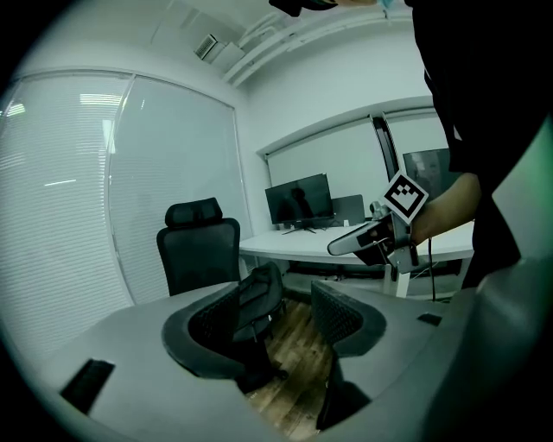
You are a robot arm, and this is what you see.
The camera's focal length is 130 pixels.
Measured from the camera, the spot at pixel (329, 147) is 125.8 centimeters away.
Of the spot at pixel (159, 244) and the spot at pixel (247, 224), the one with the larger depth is the spot at pixel (247, 224).
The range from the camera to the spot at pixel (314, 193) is 107.6 centimeters.
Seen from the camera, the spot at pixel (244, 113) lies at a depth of 152.3 centimeters.
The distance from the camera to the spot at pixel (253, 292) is 43.9 centimeters.
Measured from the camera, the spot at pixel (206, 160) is 107.7 centimeters away.
